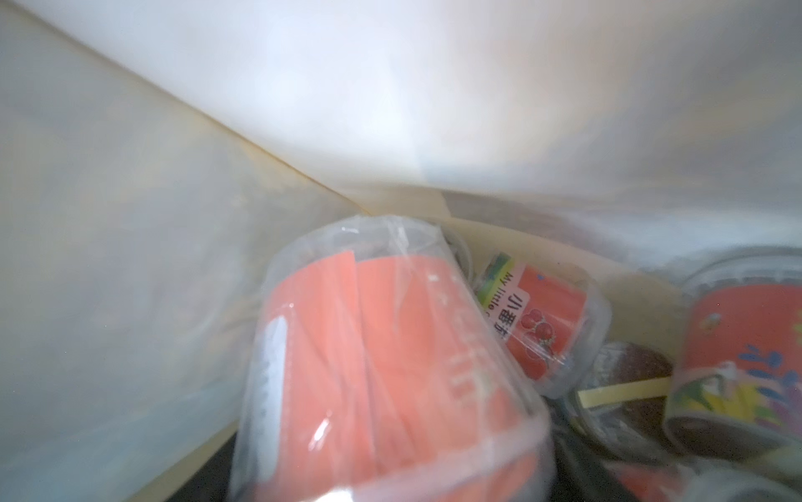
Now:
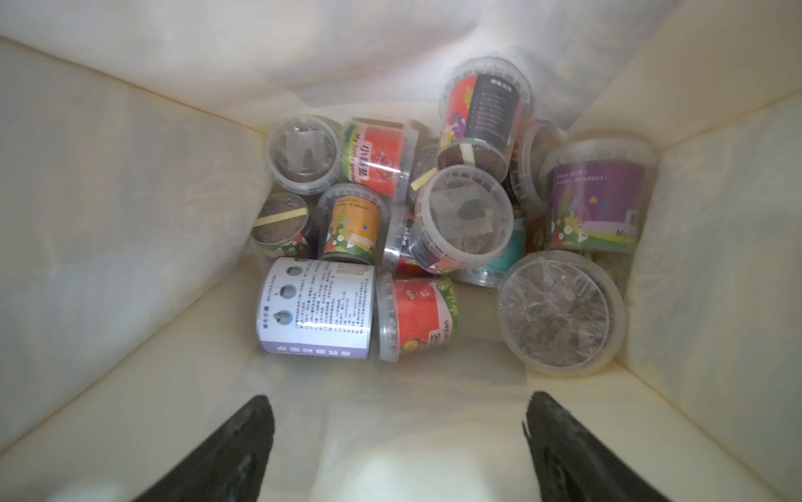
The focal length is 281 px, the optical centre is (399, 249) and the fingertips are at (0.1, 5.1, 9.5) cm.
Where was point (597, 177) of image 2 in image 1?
out of view
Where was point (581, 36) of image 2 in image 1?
out of view
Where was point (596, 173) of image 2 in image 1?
out of view
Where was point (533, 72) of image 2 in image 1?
out of view
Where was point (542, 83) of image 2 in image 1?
out of view
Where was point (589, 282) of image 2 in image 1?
out of view
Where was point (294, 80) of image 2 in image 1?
[463, 188]
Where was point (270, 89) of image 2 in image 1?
[420, 187]
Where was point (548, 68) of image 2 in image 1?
out of view
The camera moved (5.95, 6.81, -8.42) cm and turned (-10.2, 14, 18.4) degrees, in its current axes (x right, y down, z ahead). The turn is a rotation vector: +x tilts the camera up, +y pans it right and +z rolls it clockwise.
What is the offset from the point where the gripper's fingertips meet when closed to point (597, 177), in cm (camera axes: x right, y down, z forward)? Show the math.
In image 1: out of view, so can't triangulate
Depth by eye ≈ 18.8 cm
Right of the camera ≈ 13.3 cm
Down from the camera ≈ -4.5 cm
Offset = (right, down, depth) − fingertips = (13.3, -4.5, 18.8) − (0.1, 5.1, 9.5) = (13.2, -9.6, 9.3) cm
Would closing now pinch that exact spot? no
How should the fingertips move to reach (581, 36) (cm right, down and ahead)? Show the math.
In image 1: out of view, so can't triangulate
Depth by eye ≈ 15.3 cm
Right of the camera ≈ 9.9 cm
Down from the camera ≈ -10.8 cm
Offset = (right, down, depth) − fingertips = (9.9, -10.8, 15.3) − (0.1, 5.1, 9.5) = (9.8, -15.9, 5.8) cm
Would closing now pinch that exact spot? no
